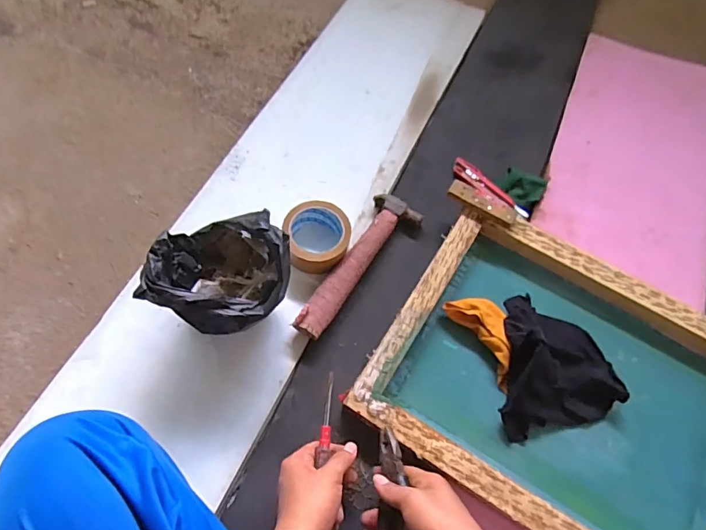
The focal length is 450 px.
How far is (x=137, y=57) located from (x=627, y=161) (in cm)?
87.7

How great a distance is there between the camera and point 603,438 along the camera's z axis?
1.974 feet

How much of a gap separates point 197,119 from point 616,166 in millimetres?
710

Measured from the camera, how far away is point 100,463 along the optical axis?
0.396 m

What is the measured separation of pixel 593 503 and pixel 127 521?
1.729 feet

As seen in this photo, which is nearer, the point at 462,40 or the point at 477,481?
the point at 477,481

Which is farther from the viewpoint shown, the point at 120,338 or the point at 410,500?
the point at 120,338

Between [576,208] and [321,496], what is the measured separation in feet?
1.910

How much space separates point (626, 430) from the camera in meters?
0.607

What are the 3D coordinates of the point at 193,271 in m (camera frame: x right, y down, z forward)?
(-0.205, 0.009, 0.562)

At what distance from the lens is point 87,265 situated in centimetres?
65.4

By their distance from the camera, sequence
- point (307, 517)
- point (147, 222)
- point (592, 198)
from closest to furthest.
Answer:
point (307, 517), point (147, 222), point (592, 198)

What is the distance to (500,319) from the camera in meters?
0.632

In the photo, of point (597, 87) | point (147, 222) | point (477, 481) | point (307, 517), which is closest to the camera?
point (307, 517)

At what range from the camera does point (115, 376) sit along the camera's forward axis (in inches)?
22.51

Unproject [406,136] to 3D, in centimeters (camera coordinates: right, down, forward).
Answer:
(8.7, -21.7, 77.7)

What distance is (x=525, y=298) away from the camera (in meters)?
0.673

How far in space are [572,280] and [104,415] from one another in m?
0.626

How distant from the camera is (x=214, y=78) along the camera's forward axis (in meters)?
0.812

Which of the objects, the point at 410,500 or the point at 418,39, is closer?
the point at 410,500

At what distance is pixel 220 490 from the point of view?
53.4cm

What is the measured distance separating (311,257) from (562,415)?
15.10 inches

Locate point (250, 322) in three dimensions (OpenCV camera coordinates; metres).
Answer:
(-0.126, 0.070, 0.539)
